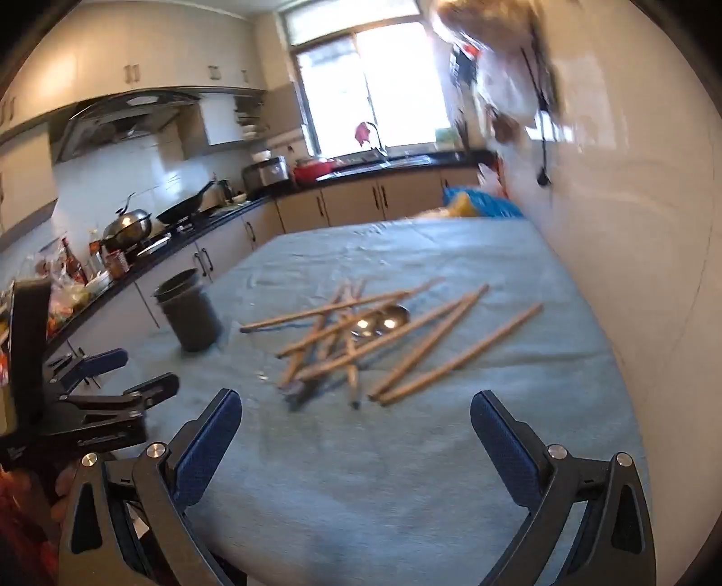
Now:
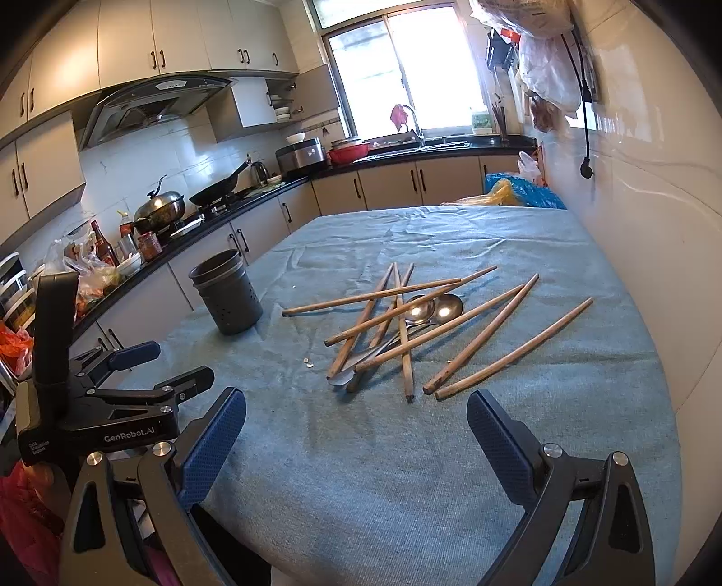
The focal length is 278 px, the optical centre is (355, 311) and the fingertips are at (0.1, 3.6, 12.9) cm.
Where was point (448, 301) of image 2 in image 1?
[395, 313]
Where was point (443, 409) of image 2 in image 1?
[387, 414]
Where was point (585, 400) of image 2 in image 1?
[533, 401]
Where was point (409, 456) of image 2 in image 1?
[355, 459]
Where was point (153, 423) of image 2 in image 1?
[123, 427]
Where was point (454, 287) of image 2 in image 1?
[402, 299]
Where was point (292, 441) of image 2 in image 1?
[247, 448]
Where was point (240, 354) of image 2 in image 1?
[200, 368]
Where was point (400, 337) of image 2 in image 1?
[347, 349]
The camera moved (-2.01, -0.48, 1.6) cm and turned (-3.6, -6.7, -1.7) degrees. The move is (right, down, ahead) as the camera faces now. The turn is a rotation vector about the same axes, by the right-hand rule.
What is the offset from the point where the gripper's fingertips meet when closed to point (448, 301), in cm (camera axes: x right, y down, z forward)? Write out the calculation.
In image 1: (395, 313)
Lens distortion: too large to triangulate
Depth ≈ 29.2 cm
Right of the camera ≈ 10.2 cm
Down from the camera ≈ -1.1 cm
Offset = (right, down, depth) − fingertips = (10.2, -1.1, 29.2) − (0.1, 3.6, 12.9) = (10.1, -4.7, 16.3) cm
Would closing now pinch that exact spot? no
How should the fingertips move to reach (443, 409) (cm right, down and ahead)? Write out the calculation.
In image 1: (387, 414)
Lens distortion: too large to triangulate
Depth ≈ 20.1 cm
Right of the camera ≈ 6.9 cm
Down from the camera ≈ 7.6 cm
Offset = (right, down, depth) − fingertips = (6.9, 7.6, 20.1) − (0.1, 3.6, 12.9) = (6.8, 4.0, 7.2) cm
Would closing now pinch that exact spot? no
